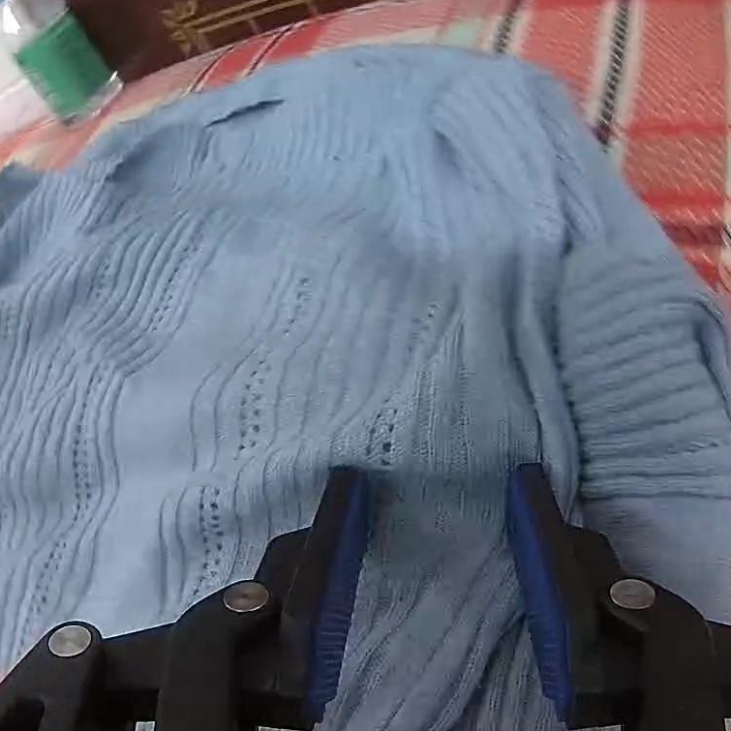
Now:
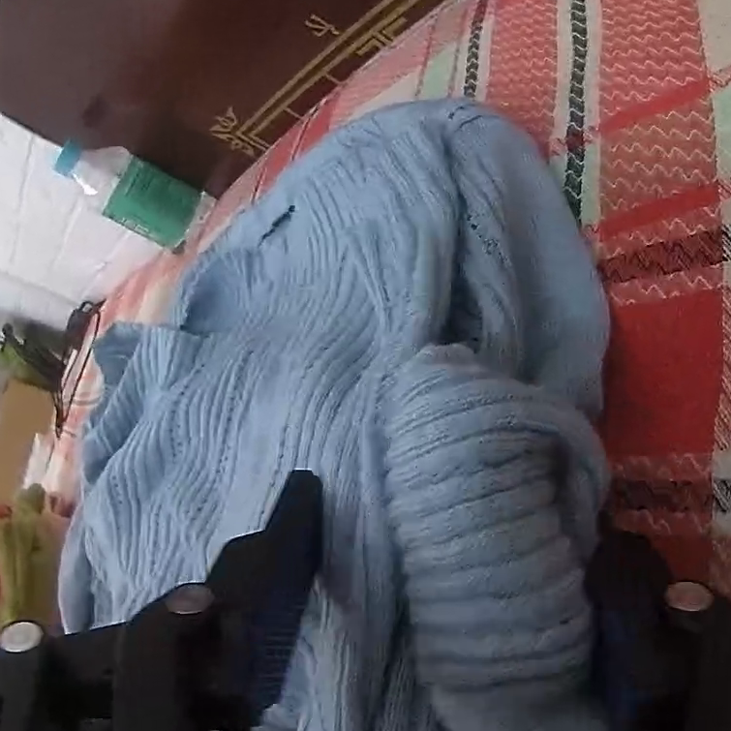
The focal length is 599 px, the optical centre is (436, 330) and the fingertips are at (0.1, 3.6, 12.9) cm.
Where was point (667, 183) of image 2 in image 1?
[683, 183]
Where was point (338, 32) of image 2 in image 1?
out of view
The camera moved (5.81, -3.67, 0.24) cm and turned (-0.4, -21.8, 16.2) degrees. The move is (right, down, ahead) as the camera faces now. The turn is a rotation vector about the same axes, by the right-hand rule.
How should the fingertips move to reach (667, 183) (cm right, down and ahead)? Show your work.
Match in image 1: (683, 183)
Lens distortion: significant, but it mostly cancels in the depth
With the camera's turn undone = (683, 183) rotated by (0.4, 21.8, -16.2) degrees = (941, 21)
Shift in x = 941 - 667 = 274 px
Pixels from centre = 941 - 436 = 505 px
Depth = (focal length × move right - pixels from centre × move ahead) / shift = (599 × 5.81 - 505 × 0.24) / 274 = (3480.19 - 121.2) / 274 = 3358.99 / 274 = 12.3 cm
Right of the camera ≈ 5.1 cm
Down from the camera ≈ -3.3 cm
From the fingertips = (right, down, depth) - fingertips = (5.1, -3.3, 12.3) - (0.1, 3.6, 12.9) = (5.0, -6.9, -0.6) cm
Between the fingers? no
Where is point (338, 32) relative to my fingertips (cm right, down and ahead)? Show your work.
Match in image 1: out of view, so can't triangulate
Depth ≈ 29.3 cm
Right of the camera ≈ -5.4 cm
Down from the camera ≈ -16.2 cm
From the fingertips = (right, down, depth) - fingertips = (-5.4, -16.2, 29.3) - (0.1, 3.6, 12.9) = (-5.5, -19.8, 16.4) cm
Between the fingers? no
